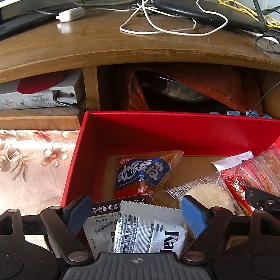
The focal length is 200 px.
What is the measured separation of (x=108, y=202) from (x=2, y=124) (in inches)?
8.76

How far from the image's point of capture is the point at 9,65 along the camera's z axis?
19.7 cm

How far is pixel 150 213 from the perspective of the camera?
0.489 feet

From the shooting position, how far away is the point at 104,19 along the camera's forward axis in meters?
0.324

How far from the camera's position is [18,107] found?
28.1cm

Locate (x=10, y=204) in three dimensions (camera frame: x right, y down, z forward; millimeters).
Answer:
(-167, 81, 205)

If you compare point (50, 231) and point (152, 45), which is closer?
point (50, 231)

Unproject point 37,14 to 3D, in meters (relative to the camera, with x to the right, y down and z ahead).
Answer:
(-0.253, -0.318, 0.371)

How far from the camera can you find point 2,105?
28.0 cm

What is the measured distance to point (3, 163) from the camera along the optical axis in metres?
0.248

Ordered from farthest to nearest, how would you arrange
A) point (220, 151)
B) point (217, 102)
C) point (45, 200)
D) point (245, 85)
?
point (245, 85) → point (217, 102) → point (220, 151) → point (45, 200)

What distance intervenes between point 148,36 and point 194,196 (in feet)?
0.681

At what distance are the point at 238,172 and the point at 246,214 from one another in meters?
0.044

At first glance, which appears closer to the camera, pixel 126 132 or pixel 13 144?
pixel 126 132

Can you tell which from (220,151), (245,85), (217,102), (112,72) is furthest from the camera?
(245,85)

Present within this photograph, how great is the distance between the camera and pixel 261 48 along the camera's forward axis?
0.249 meters

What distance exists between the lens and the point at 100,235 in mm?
158

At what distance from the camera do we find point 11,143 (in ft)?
0.884

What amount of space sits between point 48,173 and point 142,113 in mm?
146

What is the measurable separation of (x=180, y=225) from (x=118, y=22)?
319mm

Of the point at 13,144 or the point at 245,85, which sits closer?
the point at 13,144

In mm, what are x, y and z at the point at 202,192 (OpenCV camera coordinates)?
(62, 51, 183)

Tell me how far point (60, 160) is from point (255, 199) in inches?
9.53
